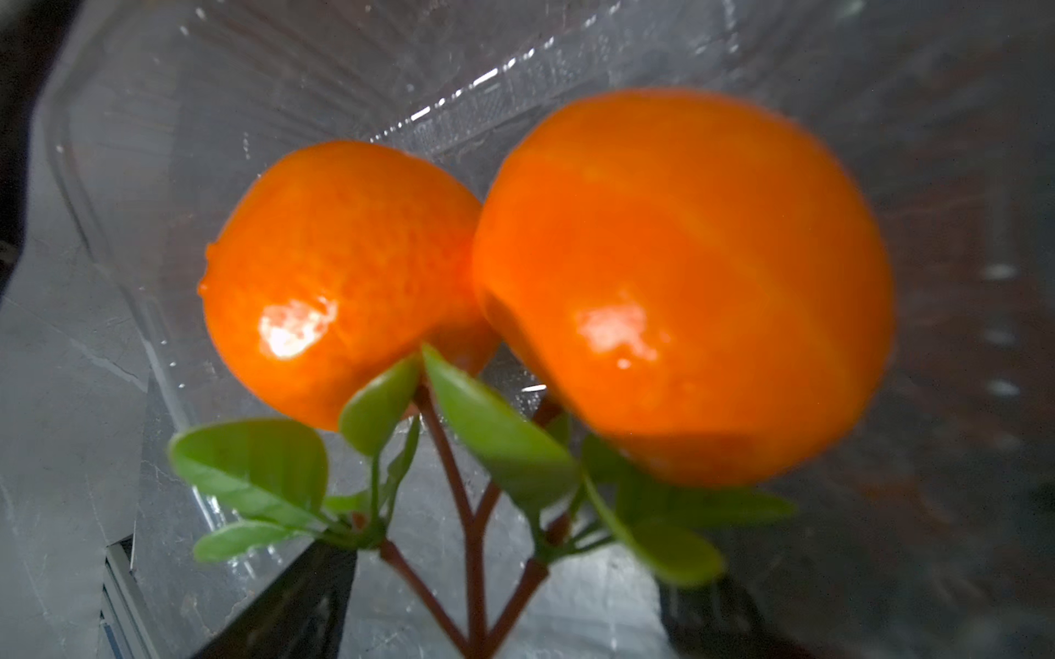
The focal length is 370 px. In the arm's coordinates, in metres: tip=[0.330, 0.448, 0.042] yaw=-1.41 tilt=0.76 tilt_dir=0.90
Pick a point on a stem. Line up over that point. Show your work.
Stem: at (536, 570)
Where the gripper would land: (555, 506)
Gap right in the image ≈ 0.011 m (measured parallel to the ground, though from here the point appears left of the landing spot)
Gap up in the image ≈ -0.001 m
Image right, in the arm's axes = (cos(yaw), sin(yaw)) = (cos(-1.41), sin(-1.41)) = (0.160, -0.987)
Image up, in the arm's axes = (-sin(yaw), cos(yaw)) = (0.987, 0.160)
Move = gap right * image right + gap up * image up = 0.011 * (0.160, -0.987) + (-0.001) * (0.987, 0.160) = (0.001, -0.011) m
Target = tip + move = (0.330, 0.448) + (0.001, -0.011) = (0.331, 0.437) m
Length of the move = sqrt(0.001^2 + (-0.011)^2) = 0.011 m
Lined up before moving (within 0.02 m)? 0.011 < 0.02, so yes
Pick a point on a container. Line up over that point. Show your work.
Container: at (910, 566)
Where the gripper would land: (555, 506)
Gap right in the image ≈ 0.080 m
Gap up in the image ≈ 0.005 m (measured parallel to the ground, though from here the point appears below the landing spot)
Image right, in the arm's axes = (cos(yaw), sin(yaw)) = (cos(-1.41), sin(-1.41)) = (0.160, -0.987)
Image up, in the arm's axes = (-sin(yaw), cos(yaw)) = (0.987, 0.160)
Move = gap right * image right + gap up * image up = 0.080 * (0.160, -0.987) + 0.005 * (0.987, 0.160) = (0.018, -0.078) m
Target = tip + move = (0.330, 0.448) + (0.018, -0.078) = (0.348, 0.370) m
Length of the move = sqrt(0.018^2 + (-0.078)^2) = 0.080 m
Lined up before moving (within 0.02 m)? 0.080 >= 0.02, so no
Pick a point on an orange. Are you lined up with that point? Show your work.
Orange: at (683, 268)
Where the gripper would land: (555, 506)
Gap right in the image ≈ 0.046 m
Gap up in the image ≈ 0.056 m
Image right, in the arm's axes = (cos(yaw), sin(yaw)) = (cos(-1.41), sin(-1.41)) = (0.160, -0.987)
Image up, in the arm's axes = (-sin(yaw), cos(yaw)) = (0.987, 0.160)
Move = gap right * image right + gap up * image up = 0.046 * (0.160, -0.987) + 0.056 * (0.987, 0.160) = (0.063, -0.036) m
Target = tip + move = (0.330, 0.448) + (0.063, -0.036) = (0.393, 0.412) m
Length of the move = sqrt(0.063^2 + (-0.036)^2) = 0.073 m
Lined up (within 0.02 m)? 0.073 >= 0.02, so no
